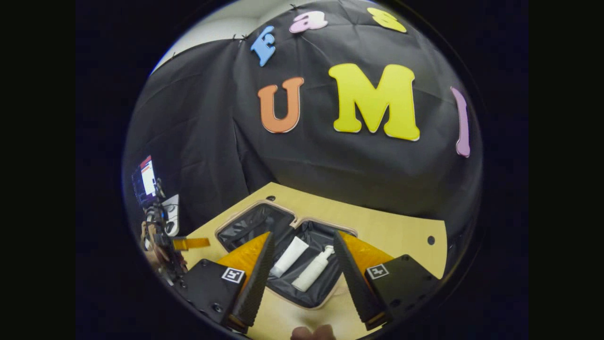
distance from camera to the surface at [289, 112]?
0.699 m
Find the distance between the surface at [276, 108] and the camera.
0.708 m
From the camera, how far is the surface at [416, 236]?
0.456 m
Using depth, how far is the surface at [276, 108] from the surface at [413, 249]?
0.944 m
